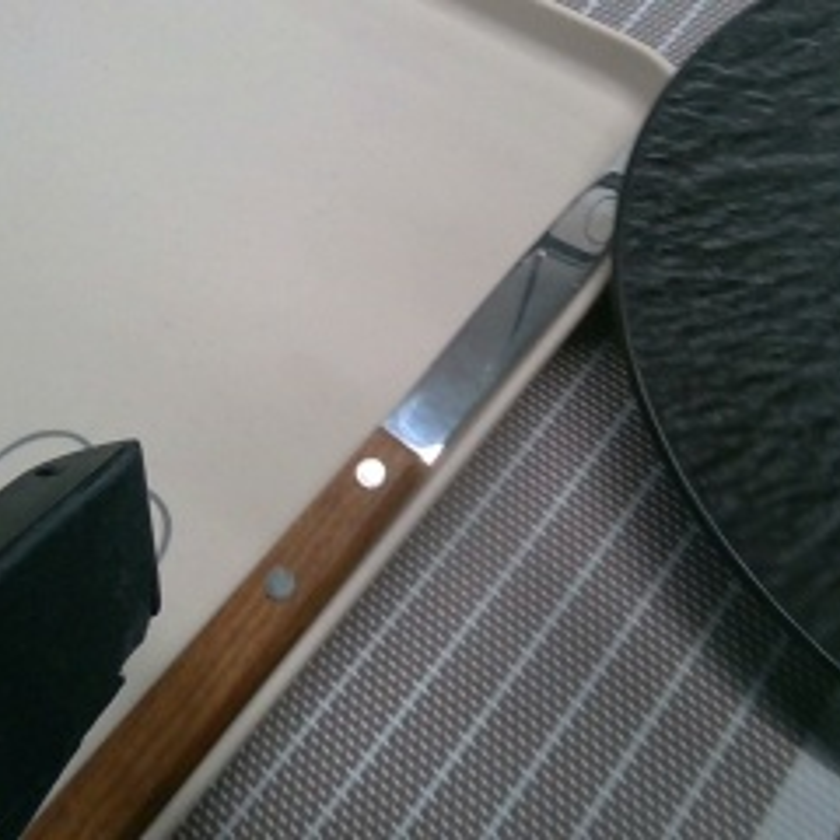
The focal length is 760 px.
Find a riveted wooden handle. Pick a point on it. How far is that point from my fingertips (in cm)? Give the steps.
Where the fingertips would meet: pixel (517, 463), depth: about 11.2 cm
Riveted wooden handle: pixel (127, 782), depth: about 12.9 cm
Forward = object depth - fingertip depth = 12.9 - 11.2 = 1.7 cm
Right of the fingertips: about -6.5 cm
Down from the fingertips: about 5.5 cm
Distance = sqrt(forward^2 + right^2 + down^2) = sqrt(1.7^2 + (-6.5)^2 + 5.5^2) = 8.7 cm
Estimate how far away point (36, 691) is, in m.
0.068
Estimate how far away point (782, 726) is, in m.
0.142
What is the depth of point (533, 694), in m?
0.146
